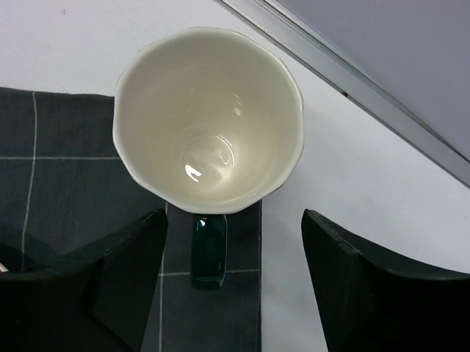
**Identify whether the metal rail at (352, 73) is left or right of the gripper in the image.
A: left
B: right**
B

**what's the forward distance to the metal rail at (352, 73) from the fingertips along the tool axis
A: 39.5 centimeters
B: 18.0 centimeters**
B

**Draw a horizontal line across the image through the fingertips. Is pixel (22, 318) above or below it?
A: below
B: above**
A

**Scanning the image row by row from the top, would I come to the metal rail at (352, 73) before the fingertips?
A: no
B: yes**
B

